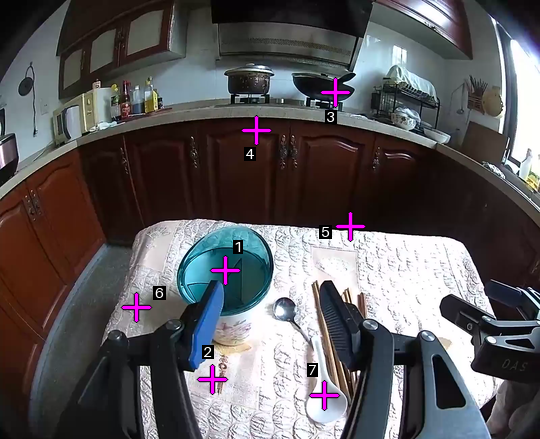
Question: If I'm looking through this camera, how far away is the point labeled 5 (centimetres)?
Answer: approx. 108.7 cm

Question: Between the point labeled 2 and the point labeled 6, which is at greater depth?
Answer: the point labeled 6

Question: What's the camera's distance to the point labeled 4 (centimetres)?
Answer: approx. 80.3 cm

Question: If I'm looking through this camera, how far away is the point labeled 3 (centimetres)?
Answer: approx. 82.6 cm

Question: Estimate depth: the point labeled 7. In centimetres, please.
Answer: approx. 21.4 cm

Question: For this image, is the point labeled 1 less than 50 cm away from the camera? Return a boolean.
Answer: true

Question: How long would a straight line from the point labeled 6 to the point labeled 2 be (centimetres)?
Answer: approx. 19.3 cm

